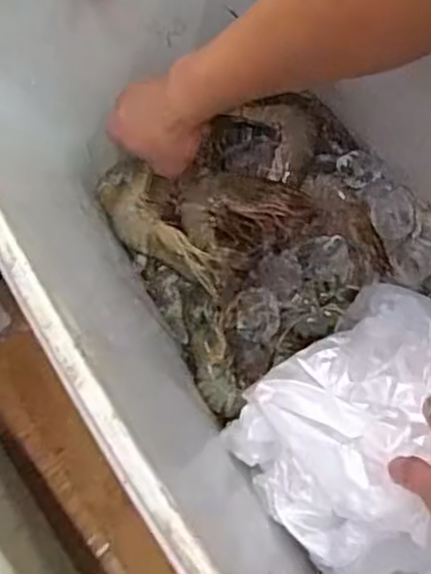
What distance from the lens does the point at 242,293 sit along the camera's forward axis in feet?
1.923

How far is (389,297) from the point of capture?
479 millimetres

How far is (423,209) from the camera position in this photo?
553 mm

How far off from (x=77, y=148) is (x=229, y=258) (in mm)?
159

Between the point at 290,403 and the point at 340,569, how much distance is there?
0.096 m

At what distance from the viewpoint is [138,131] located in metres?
0.485

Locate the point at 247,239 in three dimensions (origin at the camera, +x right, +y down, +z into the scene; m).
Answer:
(0.029, -0.043, 0.598)

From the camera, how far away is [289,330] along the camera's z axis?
55.4 centimetres

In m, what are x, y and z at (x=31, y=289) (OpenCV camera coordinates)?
(-0.091, -0.002, 0.361)

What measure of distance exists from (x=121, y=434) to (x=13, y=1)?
10.84 inches

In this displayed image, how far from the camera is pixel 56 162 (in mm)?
562

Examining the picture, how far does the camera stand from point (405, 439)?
1.311ft

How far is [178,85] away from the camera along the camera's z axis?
42.8 cm

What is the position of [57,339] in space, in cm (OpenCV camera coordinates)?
(-7.5, 2.2, 35.4)

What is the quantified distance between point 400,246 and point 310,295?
3.43 inches

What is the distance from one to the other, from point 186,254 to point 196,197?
0.051 metres

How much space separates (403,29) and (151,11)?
10.15 inches

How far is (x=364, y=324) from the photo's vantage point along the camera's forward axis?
1.602 feet
